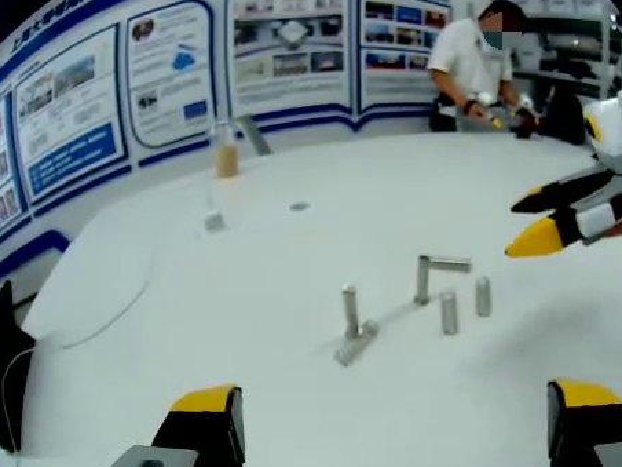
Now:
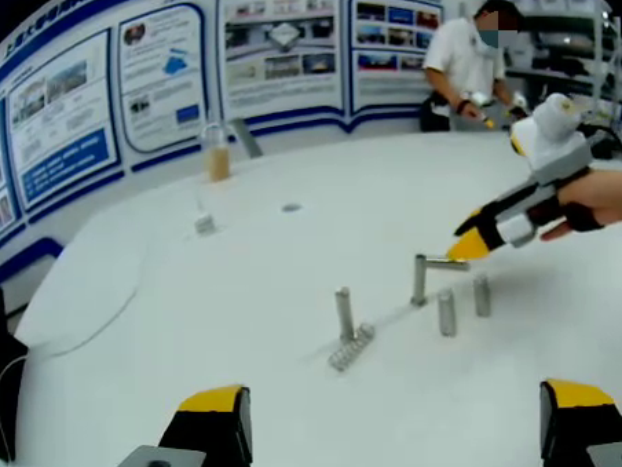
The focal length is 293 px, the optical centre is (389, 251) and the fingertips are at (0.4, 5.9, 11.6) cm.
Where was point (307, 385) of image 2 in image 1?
[311, 379]
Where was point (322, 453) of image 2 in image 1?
[325, 445]
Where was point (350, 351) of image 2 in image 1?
[355, 347]
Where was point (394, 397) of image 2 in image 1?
[396, 391]
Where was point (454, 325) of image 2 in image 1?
[456, 324]
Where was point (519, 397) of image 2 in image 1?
[519, 396]
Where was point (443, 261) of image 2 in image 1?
[447, 262]
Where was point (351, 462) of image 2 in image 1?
[353, 453]
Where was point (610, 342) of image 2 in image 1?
[609, 343]
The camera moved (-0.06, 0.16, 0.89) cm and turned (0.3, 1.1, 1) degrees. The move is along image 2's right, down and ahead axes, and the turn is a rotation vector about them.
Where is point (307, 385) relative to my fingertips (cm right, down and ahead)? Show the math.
Same point in image 1: (311, 379)
Lens distortion: too large to triangulate
Depth by eye ≈ 21.9 cm
Right of the camera ≈ -6.8 cm
Down from the camera ≈ 11.1 cm
Offset = (right, down, depth) - fingertips = (-6.8, 11.1, 21.9) - (0.4, 5.9, 11.6) = (-7.2, 5.2, 10.3) cm
If I closed now, would that point be between the fingertips? no
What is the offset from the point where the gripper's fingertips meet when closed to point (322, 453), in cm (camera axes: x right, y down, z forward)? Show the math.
Same point in image 1: (325, 445)
Lens distortion: too large to triangulate
Depth by eye ≈ 16.7 cm
Right of the camera ≈ -4.7 cm
Down from the camera ≈ 14.3 cm
Offset = (right, down, depth) - fingertips = (-4.7, 14.3, 16.7) - (0.4, 5.9, 11.6) = (-5.1, 8.4, 5.1) cm
If I closed now, would that point be between the fingertips? no
